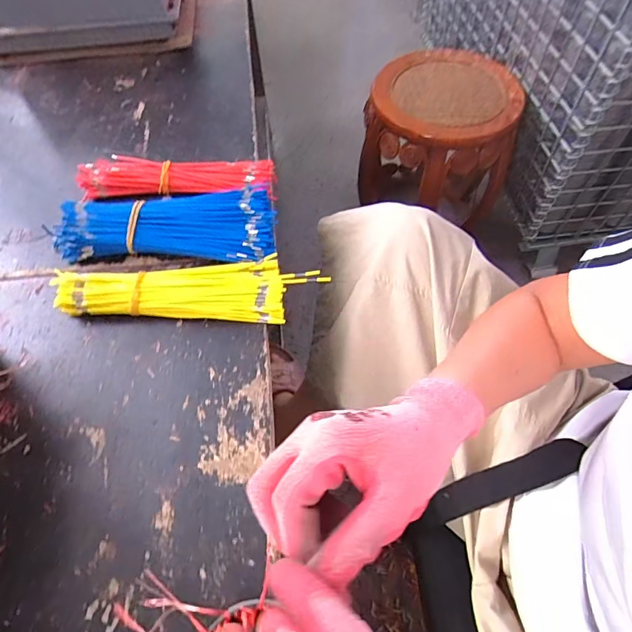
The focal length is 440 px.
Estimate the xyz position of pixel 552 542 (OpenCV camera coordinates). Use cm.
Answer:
(21.1, 20.3, 39.1)

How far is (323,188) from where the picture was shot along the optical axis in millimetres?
1268

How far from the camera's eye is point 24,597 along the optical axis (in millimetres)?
349

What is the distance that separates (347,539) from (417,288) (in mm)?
345

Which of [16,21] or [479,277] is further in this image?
[16,21]

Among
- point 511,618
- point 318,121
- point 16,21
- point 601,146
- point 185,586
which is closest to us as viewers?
point 185,586

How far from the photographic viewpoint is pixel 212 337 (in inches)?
17.86

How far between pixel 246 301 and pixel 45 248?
0.857ft

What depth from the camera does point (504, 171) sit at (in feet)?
3.439

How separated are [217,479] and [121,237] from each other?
0.285 meters

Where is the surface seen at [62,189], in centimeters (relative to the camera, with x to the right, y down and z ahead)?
(-32.6, -16.3, 56.1)

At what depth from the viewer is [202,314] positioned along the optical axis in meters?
0.457

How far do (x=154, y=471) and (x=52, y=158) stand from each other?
0.462m

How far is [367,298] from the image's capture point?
52.2 centimetres

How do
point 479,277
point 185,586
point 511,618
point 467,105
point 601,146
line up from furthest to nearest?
point 467,105 → point 601,146 → point 479,277 → point 511,618 → point 185,586

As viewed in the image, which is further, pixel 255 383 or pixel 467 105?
pixel 467 105

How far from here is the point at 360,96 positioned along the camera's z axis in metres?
1.421

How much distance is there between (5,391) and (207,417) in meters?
0.206

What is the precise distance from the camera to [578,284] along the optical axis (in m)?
0.330

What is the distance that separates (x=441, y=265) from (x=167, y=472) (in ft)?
1.170

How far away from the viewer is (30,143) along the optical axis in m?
0.616

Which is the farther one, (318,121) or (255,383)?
(318,121)

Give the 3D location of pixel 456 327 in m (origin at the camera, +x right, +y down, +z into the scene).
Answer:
(0.153, 0.012, 0.475)
